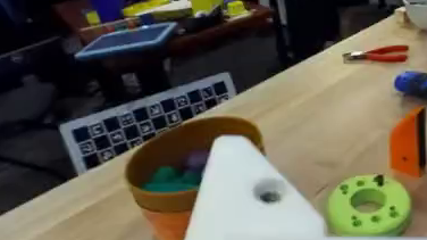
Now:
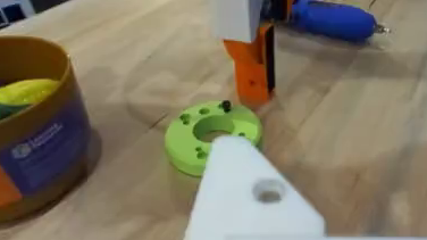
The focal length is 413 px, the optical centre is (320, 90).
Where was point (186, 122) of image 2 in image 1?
[345, 192]
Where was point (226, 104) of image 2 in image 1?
[380, 178]
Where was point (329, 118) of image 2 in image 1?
out of view
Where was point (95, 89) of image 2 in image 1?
[276, 157]
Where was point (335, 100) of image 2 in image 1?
out of view
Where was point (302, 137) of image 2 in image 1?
out of view
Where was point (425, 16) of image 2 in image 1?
out of view
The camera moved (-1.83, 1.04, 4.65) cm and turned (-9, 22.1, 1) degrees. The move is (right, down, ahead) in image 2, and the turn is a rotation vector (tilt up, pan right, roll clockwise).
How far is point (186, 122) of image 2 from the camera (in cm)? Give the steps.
In image 1: (345, 192)
Lens distortion: small
Without the rotation = (345, 192) rotated by (9, -22.1, -1) degrees = (183, 129)
Shift in y = 129 - 122 = 7 px, too small to triangulate
Estimated depth ≈ 40.0 cm
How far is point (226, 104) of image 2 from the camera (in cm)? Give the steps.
In image 1: (380, 178)
Lens distortion: small
Without the rotation = (380, 178) rotated by (9, -22.1, -1) degrees = (219, 112)
Shift in y = 112 - 104 = 8 px, too small to triangulate
Estimated depth ≈ 40.7 cm
